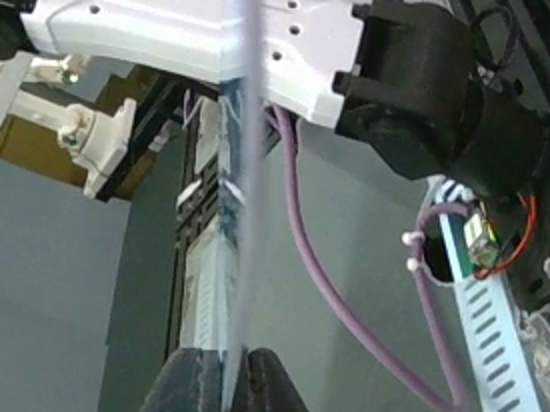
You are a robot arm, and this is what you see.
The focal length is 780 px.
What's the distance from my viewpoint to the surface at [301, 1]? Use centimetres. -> 44.3 cm
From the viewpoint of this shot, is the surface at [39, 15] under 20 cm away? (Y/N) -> N
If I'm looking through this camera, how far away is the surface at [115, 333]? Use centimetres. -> 364.6 cm
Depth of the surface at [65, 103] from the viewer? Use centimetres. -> 147.0 cm
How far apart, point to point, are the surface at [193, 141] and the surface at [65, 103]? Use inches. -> 15.7 in
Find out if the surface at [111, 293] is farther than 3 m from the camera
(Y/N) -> Y
